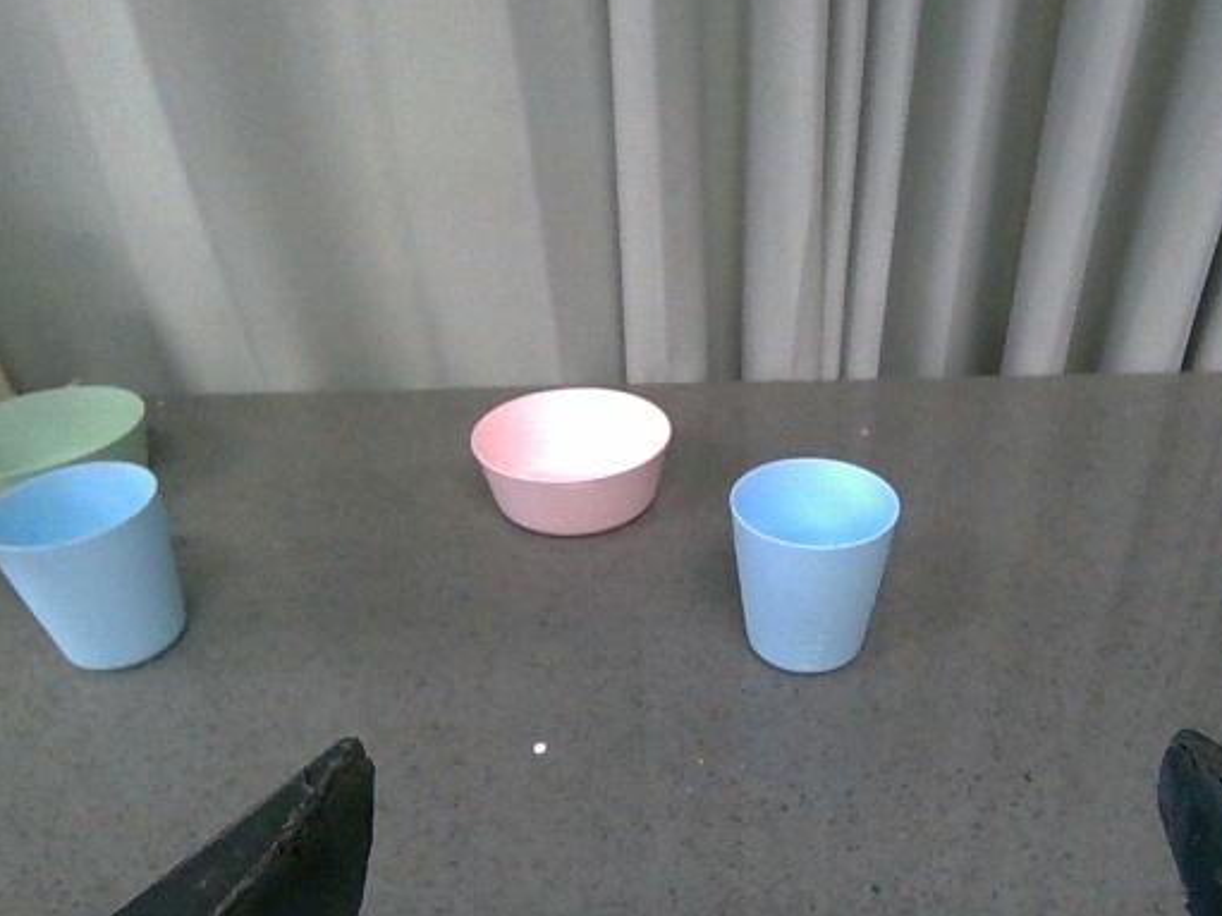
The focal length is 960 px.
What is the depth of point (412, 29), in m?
0.608
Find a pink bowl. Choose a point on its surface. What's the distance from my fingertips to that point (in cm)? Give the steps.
Where the fingertips would meet: at (759, 761), depth ≈ 10.0 cm
Pink bowl: at (570, 458), depth ≈ 62.9 cm
Ahead = object depth − fingertip depth = 62.9 − 10.0 = 52.9 cm
Right of the fingertips ≈ -8.3 cm
Down from the fingertips ≈ -8.1 cm
Total distance = √(ahead² + right² + down²) = √(52.9² + (-8.3)² + (-8.1)²) = 54.2 cm
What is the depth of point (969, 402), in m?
0.719
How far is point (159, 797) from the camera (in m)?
0.396
